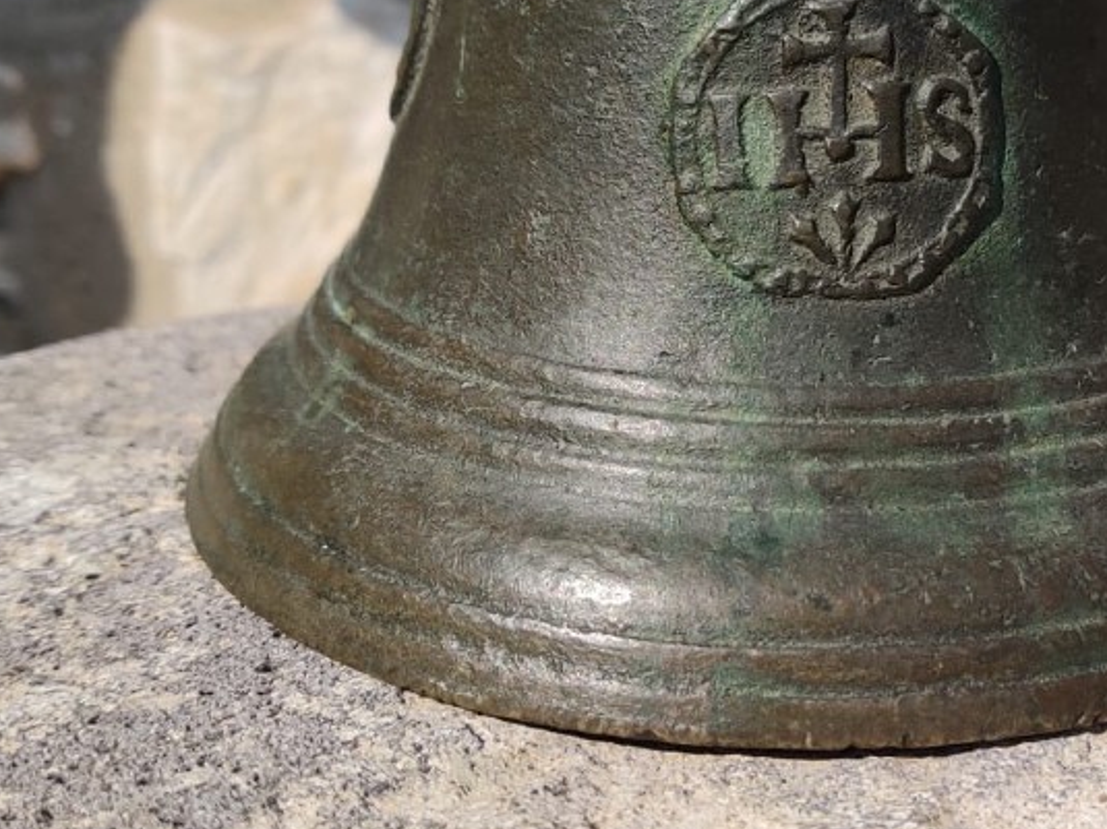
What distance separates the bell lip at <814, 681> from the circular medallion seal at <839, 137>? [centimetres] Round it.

4 centimetres

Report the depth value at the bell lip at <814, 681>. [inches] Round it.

10 inches

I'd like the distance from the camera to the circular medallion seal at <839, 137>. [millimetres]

255 millimetres

